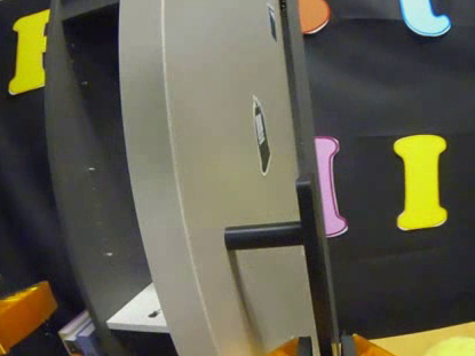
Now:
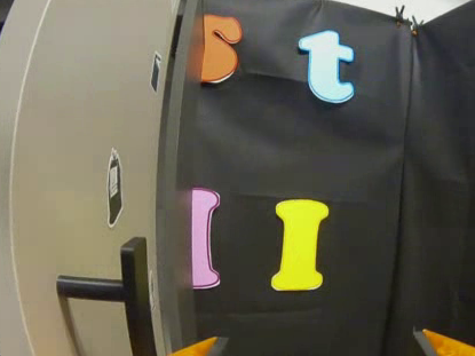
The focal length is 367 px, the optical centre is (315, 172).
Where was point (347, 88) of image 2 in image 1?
[443, 21]
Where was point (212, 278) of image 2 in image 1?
[340, 225]
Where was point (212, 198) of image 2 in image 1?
[331, 145]
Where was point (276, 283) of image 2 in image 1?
[402, 223]
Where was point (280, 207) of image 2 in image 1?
[399, 145]
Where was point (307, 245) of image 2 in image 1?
[428, 181]
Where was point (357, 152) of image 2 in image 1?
[466, 84]
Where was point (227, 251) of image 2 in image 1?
[351, 196]
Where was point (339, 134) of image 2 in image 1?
[443, 67]
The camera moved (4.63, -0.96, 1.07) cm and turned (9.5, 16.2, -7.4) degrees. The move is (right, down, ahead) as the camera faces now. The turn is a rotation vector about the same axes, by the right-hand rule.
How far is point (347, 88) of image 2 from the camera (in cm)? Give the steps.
Match in image 1: (443, 21)
Lens distortion: too large to triangulate
Estimated depth ≈ 123.4 cm
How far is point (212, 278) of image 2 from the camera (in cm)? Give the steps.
Match in image 1: (340, 225)
Lens distortion: too large to triangulate
Estimated depth ≈ 101.5 cm
